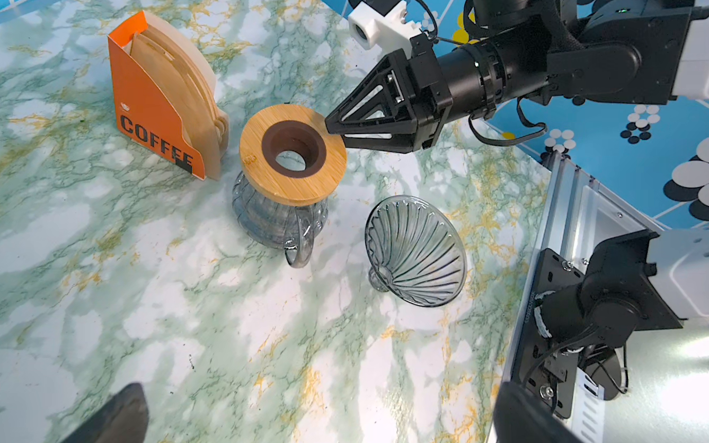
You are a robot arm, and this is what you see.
viewer distance to pixel <480, 264>	49.3 cm
viewer distance to pixel <241, 345>	33.7 cm
viewer distance to pixel <104, 265>	31.5 cm
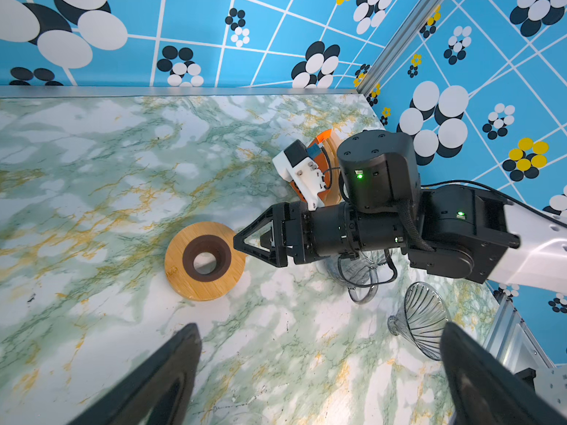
viewer distance to pixel <368, 142>	22.7 cm
viewer distance to pixel <152, 274>	34.9 cm
viewer distance to pixel <465, 263>	19.2 cm
